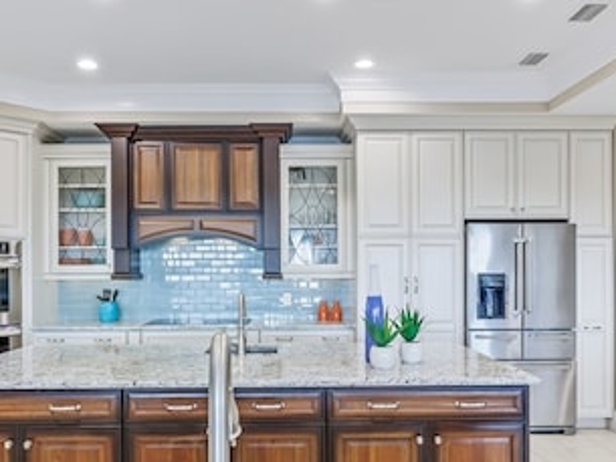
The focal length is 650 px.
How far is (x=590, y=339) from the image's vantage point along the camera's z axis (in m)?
5.24

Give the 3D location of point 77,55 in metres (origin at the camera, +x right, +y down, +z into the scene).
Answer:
(-1.59, -1.21, 4.53)

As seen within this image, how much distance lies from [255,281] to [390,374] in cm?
328

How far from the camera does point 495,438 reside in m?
2.74

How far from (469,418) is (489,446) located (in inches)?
5.8

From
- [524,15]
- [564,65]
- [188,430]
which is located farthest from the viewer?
[564,65]

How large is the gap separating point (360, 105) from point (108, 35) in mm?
1931

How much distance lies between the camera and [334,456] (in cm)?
268

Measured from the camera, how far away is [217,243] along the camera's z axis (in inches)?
232

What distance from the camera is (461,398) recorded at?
8.98 ft

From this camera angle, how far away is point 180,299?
5.89m

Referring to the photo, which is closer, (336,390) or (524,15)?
(336,390)

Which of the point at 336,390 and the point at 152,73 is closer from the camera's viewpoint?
the point at 336,390

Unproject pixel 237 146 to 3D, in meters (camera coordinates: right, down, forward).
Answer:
(-0.60, -0.71, 5.52)

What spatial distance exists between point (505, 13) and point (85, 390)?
3.07 metres

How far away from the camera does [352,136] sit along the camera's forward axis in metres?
5.56

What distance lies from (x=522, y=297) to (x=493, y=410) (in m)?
2.55

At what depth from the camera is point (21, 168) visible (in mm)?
5222

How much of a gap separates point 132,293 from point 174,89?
1.88 meters

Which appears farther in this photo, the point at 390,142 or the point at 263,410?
the point at 390,142

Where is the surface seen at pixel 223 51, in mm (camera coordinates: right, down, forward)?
(-577, -1204, 4453)

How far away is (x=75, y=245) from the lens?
5.58 metres

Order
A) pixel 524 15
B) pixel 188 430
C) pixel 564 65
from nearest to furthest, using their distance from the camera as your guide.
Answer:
pixel 188 430 → pixel 524 15 → pixel 564 65
